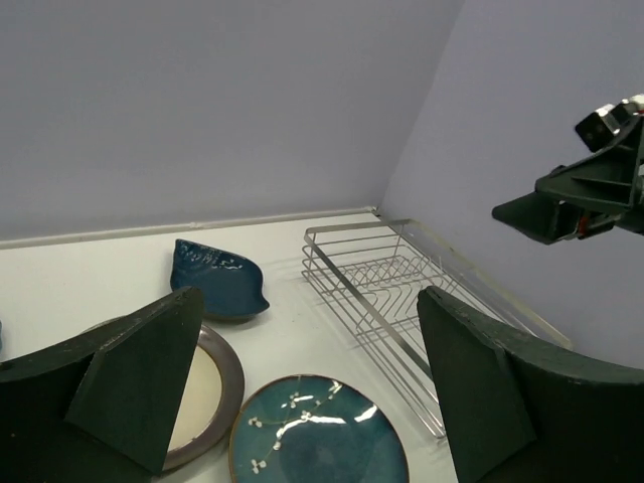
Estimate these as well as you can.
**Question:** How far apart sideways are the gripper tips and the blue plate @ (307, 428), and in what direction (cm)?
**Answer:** left 1.6 centimetres

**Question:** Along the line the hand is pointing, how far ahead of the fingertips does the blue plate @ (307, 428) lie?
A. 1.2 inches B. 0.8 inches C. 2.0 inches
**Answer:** C

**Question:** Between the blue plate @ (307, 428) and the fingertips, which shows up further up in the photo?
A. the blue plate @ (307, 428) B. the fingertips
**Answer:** B

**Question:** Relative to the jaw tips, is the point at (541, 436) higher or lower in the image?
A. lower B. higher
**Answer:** A

